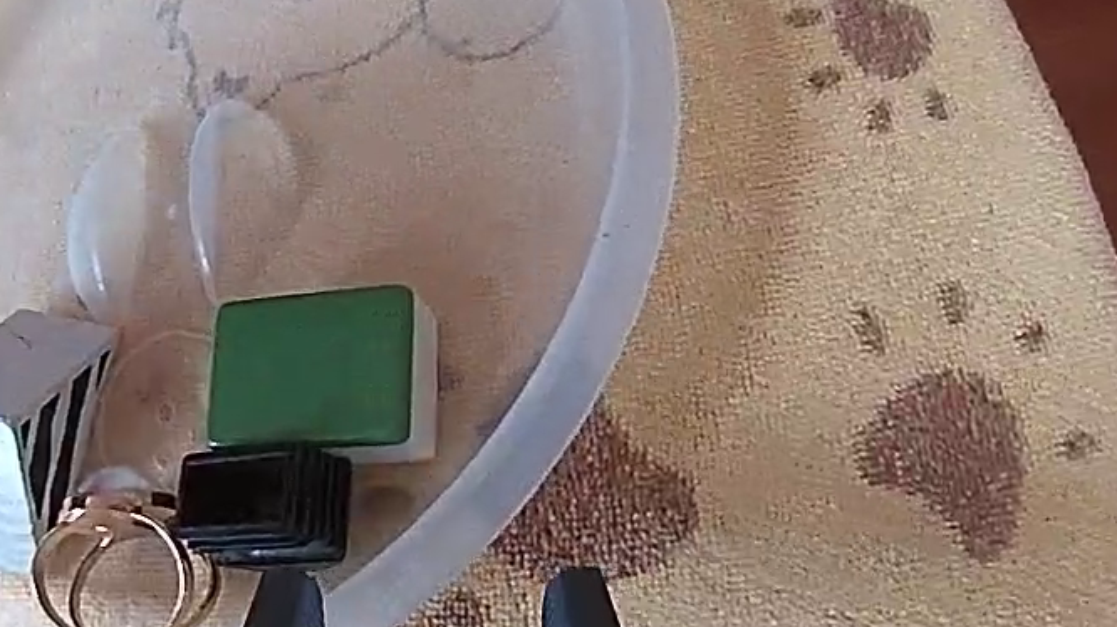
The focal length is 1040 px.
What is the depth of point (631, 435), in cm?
18.0
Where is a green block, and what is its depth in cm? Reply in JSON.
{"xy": [334, 369], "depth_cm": 18.1}
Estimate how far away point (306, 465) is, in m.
0.174
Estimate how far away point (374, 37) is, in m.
0.228
